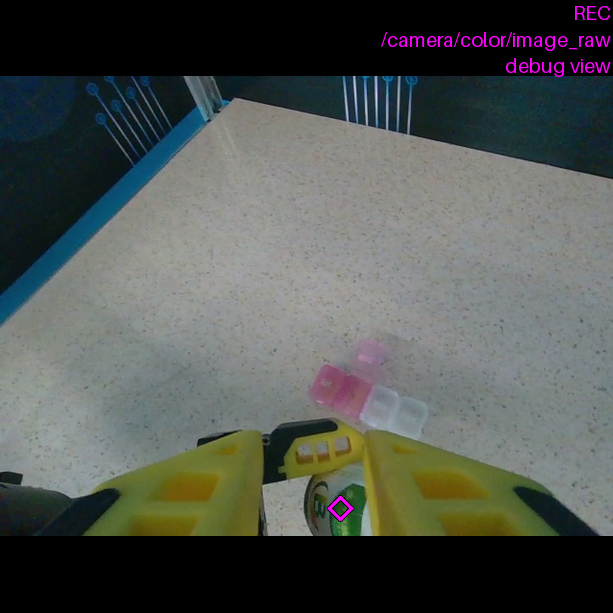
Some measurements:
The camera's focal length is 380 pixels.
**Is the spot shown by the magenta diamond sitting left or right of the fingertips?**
Right.

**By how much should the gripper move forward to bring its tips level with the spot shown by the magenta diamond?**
2.0in.

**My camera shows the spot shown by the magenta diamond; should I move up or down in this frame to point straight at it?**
Down.

